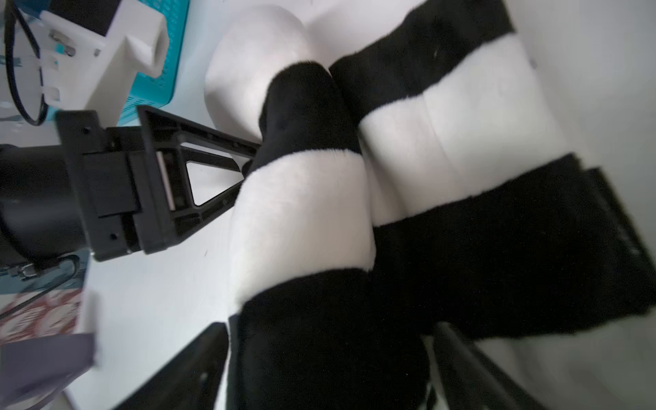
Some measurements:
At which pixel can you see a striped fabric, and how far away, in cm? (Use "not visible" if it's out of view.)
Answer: (x=302, y=212), 9.9 cm
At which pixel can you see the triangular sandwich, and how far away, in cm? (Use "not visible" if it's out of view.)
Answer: not visible
